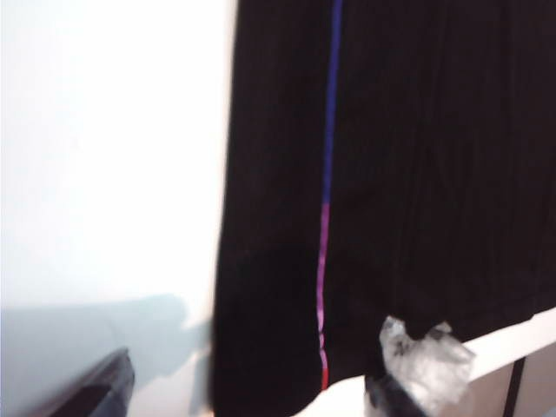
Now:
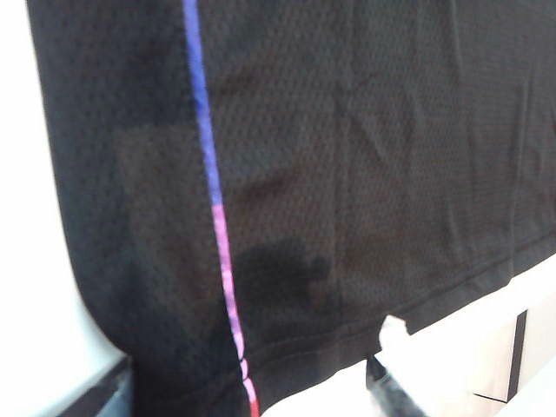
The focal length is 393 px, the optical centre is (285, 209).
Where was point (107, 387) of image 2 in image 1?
on the gripper
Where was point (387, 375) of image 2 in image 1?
on the gripper
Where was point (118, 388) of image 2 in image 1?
on the gripper
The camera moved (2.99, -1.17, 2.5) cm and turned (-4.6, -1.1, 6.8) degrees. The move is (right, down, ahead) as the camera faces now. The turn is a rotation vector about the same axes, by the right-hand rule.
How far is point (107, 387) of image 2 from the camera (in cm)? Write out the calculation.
Match in image 1: it moves with the camera, so can't triangulate
Estimated depth ≈ 8.4 cm
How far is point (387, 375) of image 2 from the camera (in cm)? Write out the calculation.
Match in image 1: it moves with the camera, so can't triangulate
Estimated depth ≈ 8.6 cm
